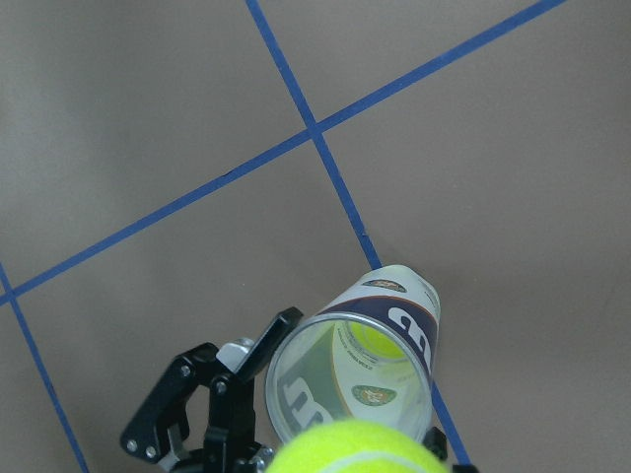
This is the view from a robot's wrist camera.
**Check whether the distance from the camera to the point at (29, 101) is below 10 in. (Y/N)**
N.

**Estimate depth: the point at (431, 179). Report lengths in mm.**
I'd say 386 mm.

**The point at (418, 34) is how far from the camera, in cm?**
Depth: 37.9 cm.

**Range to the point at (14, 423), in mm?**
The point at (14, 423) sits about 525 mm away.

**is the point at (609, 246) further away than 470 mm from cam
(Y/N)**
N.

